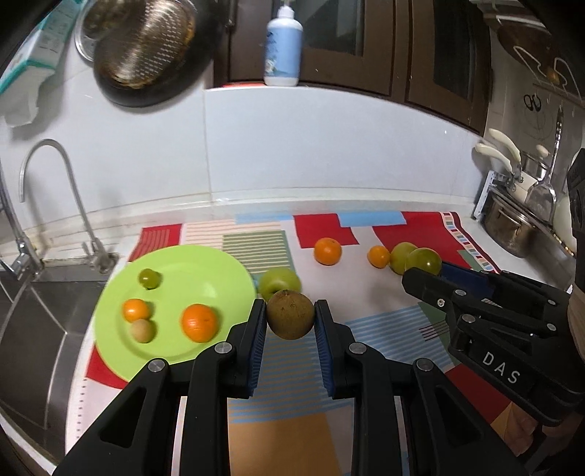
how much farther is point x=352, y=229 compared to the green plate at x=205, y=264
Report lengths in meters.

0.106 m

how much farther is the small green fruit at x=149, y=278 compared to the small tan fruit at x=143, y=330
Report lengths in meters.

0.060 m

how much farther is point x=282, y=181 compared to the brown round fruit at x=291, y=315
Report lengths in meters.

0.292 m

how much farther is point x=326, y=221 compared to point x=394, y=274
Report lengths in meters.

0.090 m

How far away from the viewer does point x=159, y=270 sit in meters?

0.290 m

